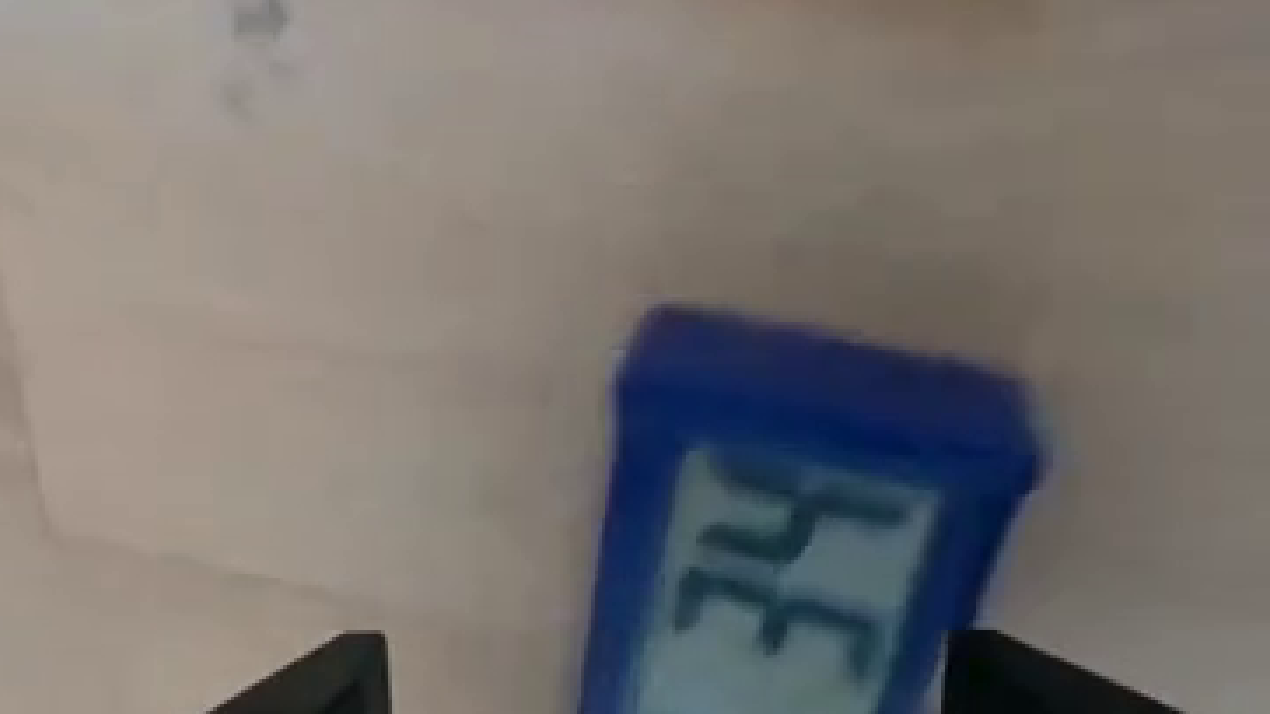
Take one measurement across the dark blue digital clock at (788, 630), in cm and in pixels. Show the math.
Physical size ~ 3.1 cm
Edge pixels: (594, 583), (934, 666)
Apparent size = sqrt((934 - 594)**2 + (666 - 583)**2) = 350 px
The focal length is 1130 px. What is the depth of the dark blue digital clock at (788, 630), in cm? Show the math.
Depth = focal length * physical size / apparent size = 1130 * 3.1 / 350 = 10.0 cm
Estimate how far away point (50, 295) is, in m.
0.12
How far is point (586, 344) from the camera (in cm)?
11.0
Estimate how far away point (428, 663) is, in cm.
13.6
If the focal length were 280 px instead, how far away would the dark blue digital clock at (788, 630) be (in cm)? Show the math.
Depth = focal length * physical size / apparent size = 280 * 3.1 / 350 = 2.5 cm
